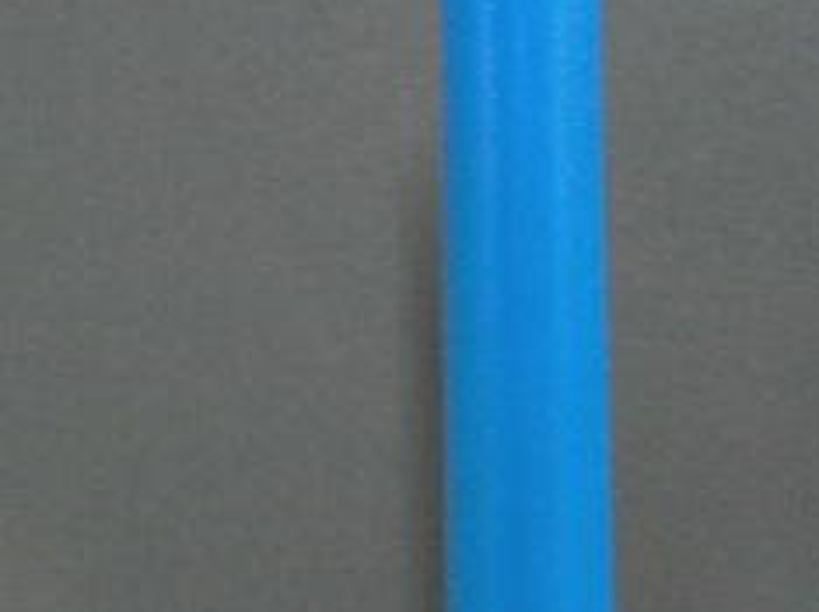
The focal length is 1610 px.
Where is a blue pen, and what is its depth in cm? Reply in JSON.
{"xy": [519, 1], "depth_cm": 14.8}
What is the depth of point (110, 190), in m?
0.217
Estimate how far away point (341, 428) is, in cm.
21.1
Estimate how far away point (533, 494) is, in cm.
14.3
